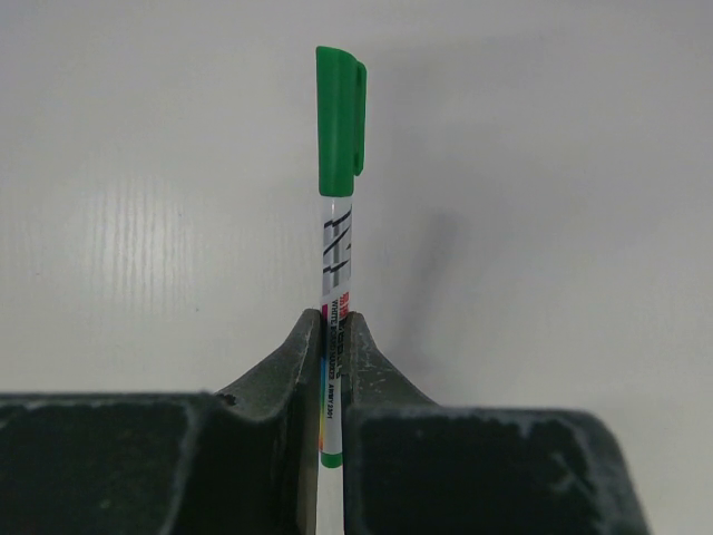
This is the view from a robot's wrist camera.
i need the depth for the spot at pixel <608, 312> ~0.222 m.
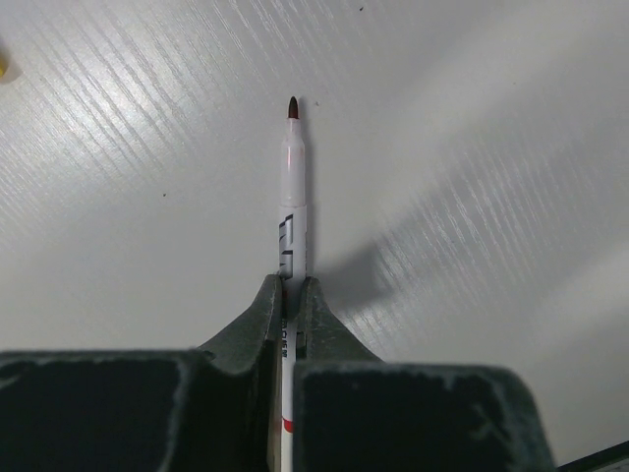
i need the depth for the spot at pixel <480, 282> ~0.148 m.
